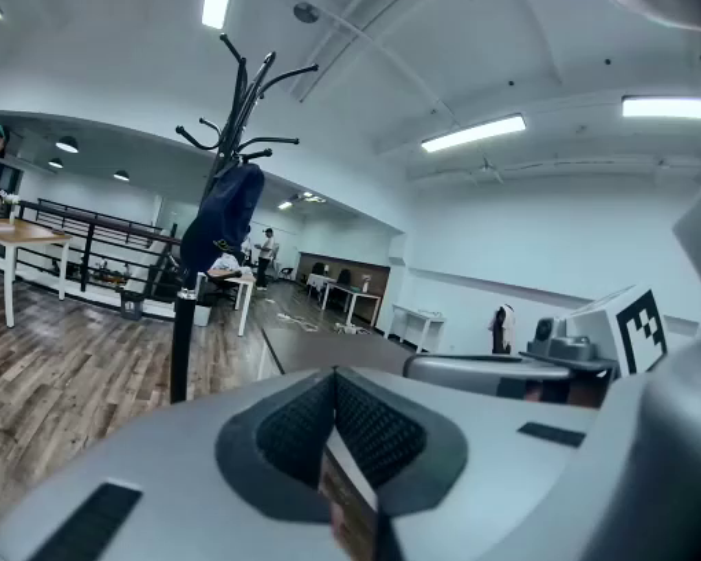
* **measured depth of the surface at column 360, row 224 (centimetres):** 520.7
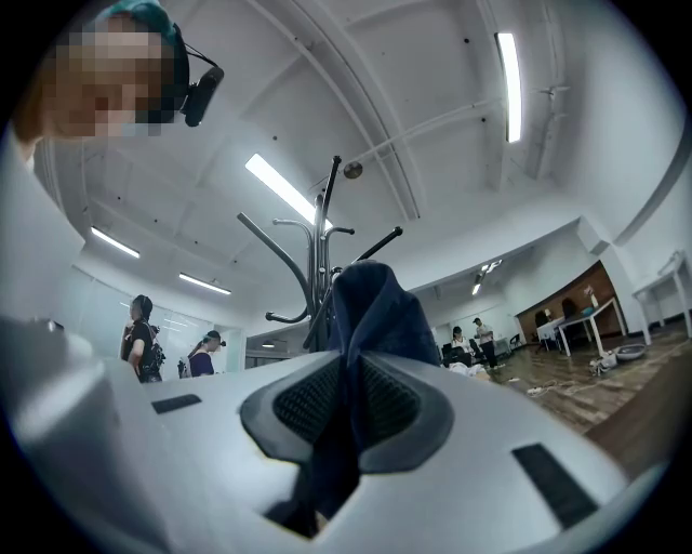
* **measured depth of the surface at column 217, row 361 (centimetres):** 363.0
